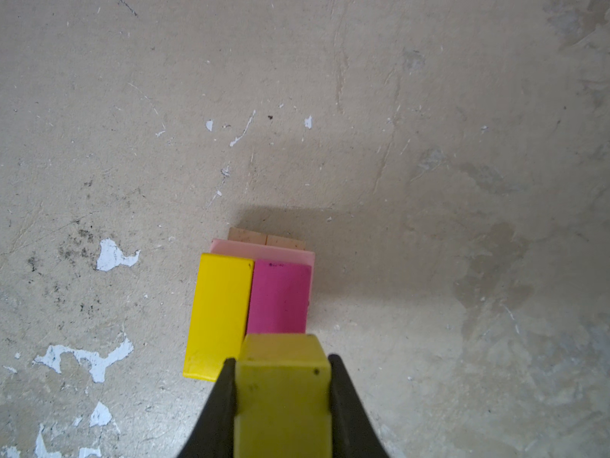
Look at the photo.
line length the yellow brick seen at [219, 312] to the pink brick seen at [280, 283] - 34 mm
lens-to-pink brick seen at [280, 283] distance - 132 mm
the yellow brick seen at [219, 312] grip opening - 28 mm
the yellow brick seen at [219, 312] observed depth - 132 mm
